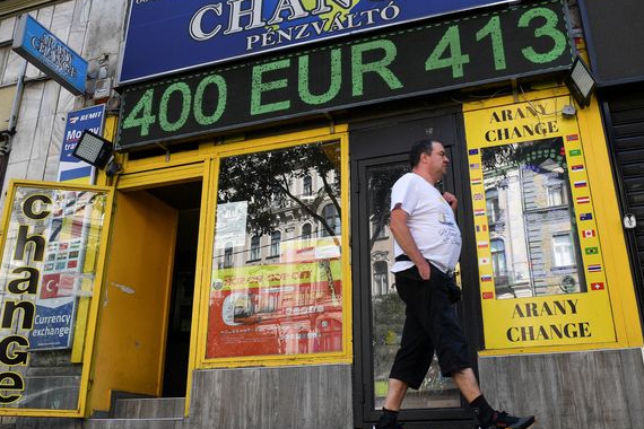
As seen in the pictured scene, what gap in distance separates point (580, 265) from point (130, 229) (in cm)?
469

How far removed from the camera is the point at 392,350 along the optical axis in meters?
4.96

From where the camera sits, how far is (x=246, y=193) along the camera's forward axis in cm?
610

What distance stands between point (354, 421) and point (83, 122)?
15.2ft

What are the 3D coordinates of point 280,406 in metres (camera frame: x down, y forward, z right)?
(1.63, 5.07, -0.35)

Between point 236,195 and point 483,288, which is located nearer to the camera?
point 483,288

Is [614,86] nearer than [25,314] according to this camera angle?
Yes

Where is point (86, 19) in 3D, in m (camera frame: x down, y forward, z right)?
(-2.56, 7.81, -3.08)

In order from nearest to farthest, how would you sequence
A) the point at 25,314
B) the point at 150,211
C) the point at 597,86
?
the point at 597,86 < the point at 25,314 < the point at 150,211

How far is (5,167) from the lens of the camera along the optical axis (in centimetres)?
739

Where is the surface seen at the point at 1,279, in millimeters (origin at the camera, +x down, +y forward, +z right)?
(659, 6144, -3258)

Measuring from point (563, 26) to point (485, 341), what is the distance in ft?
9.32

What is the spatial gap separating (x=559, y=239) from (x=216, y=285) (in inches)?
126

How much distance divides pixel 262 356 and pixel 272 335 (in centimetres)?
20

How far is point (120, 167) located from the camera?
263 inches

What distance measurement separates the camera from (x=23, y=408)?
18.8 ft

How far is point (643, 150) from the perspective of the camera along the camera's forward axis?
4.95m

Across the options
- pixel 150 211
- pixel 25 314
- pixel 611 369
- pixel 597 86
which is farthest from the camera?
pixel 150 211

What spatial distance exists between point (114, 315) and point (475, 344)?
12.4 ft

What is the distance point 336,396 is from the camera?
194 inches

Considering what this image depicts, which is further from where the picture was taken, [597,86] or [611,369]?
[597,86]

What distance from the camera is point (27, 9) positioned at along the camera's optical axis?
8.35 meters

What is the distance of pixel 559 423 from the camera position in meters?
4.28
